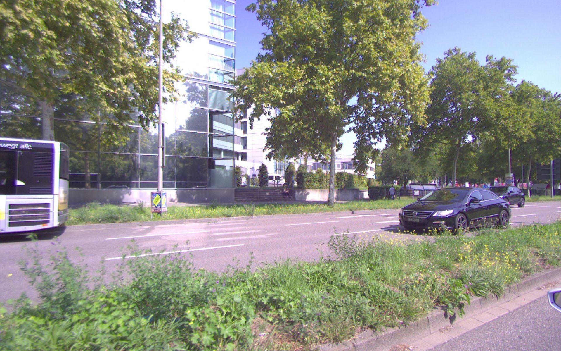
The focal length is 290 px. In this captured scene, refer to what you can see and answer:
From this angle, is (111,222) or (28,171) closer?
(28,171)

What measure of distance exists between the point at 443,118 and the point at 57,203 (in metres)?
30.8

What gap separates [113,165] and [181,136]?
11.6 meters

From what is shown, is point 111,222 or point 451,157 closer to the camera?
point 111,222

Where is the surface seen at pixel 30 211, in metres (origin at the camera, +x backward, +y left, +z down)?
(-7.82, 6.86, 0.87)

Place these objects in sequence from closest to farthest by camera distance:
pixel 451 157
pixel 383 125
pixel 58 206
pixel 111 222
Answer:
pixel 58 206 → pixel 111 222 → pixel 383 125 → pixel 451 157

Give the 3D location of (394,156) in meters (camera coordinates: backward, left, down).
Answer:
(-47.99, -18.62, -3.35)

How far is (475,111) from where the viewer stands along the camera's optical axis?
75.5 ft

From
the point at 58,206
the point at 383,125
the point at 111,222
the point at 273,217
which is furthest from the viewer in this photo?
the point at 383,125

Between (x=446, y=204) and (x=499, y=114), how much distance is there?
18947 millimetres

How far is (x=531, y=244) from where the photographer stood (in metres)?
5.91

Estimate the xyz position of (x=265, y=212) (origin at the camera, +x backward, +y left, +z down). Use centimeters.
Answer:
(-1452, 87, 168)

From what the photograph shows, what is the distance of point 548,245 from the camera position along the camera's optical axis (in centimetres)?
540

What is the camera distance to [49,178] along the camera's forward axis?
315 inches

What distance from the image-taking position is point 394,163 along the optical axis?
45.6m

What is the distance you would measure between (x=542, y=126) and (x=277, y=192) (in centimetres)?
2974

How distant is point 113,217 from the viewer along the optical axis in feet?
36.6

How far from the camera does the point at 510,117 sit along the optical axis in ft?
75.8

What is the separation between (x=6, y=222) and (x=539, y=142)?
44143mm

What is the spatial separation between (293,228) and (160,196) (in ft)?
21.6

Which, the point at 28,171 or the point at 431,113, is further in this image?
the point at 431,113

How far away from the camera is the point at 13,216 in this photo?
762 centimetres

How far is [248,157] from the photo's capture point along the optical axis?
69749 mm
